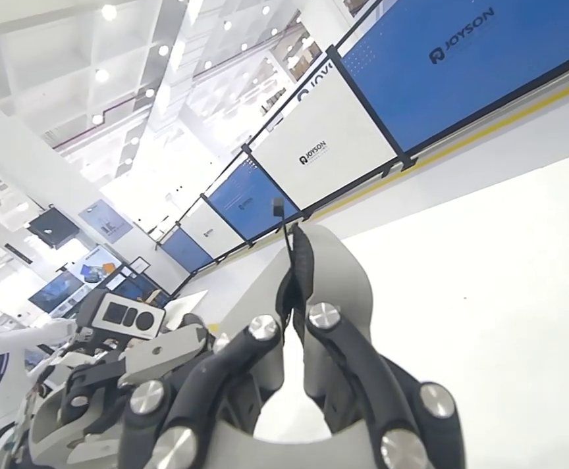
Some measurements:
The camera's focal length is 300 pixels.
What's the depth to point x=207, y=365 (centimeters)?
7.8 cm
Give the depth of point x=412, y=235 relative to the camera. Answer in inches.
18.5 in
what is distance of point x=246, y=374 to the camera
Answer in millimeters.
80 mm
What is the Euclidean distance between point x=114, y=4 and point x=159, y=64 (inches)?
60.5 in
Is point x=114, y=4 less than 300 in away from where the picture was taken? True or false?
true
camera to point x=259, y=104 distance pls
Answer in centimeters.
572.8 cm
